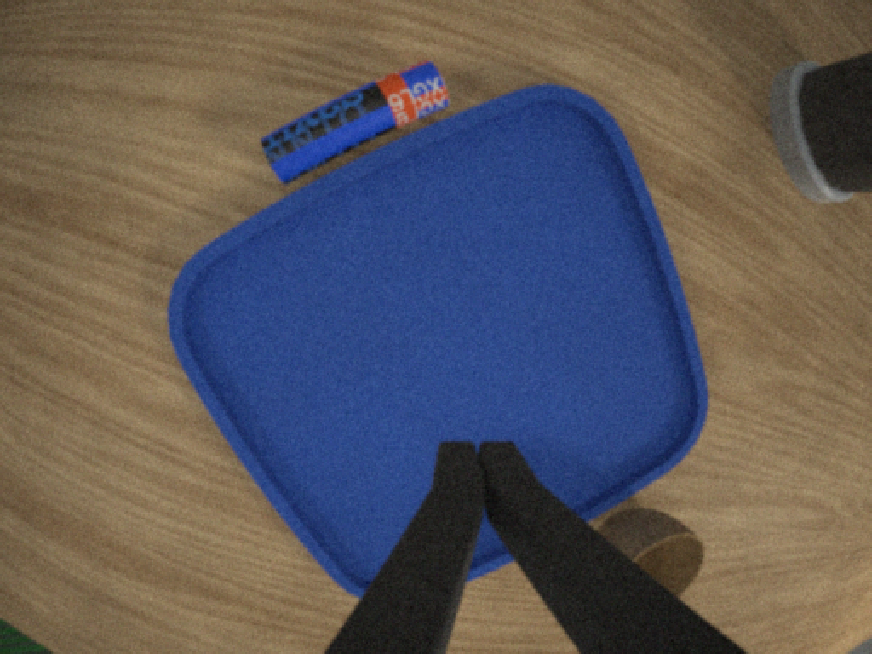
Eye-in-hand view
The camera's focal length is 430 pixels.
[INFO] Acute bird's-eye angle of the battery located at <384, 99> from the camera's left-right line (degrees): 27 degrees
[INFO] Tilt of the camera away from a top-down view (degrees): 12 degrees
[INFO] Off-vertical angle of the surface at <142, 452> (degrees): 90 degrees
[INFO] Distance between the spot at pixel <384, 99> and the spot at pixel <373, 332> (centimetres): 9 centimeters
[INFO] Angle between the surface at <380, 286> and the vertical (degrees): 90 degrees
